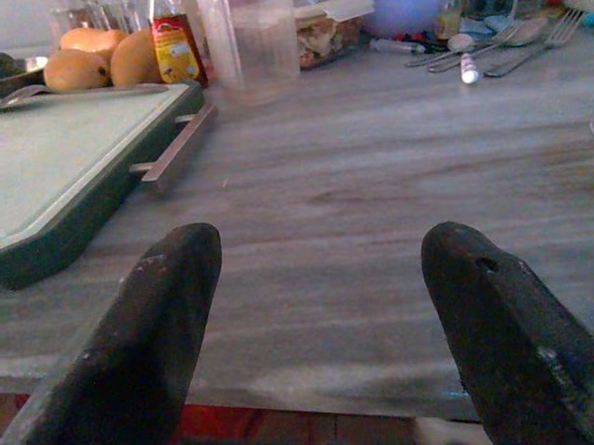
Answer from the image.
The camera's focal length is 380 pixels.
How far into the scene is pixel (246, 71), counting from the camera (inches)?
Approx. 14.1 inches
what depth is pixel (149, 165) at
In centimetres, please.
Approx. 25.2 centimetres
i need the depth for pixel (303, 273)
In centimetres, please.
Approx. 17.4 centimetres
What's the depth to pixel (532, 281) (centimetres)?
Approx. 6.9 centimetres
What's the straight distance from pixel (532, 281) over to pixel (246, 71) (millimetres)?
Approx. 340 millimetres
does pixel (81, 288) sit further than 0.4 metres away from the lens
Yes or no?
No
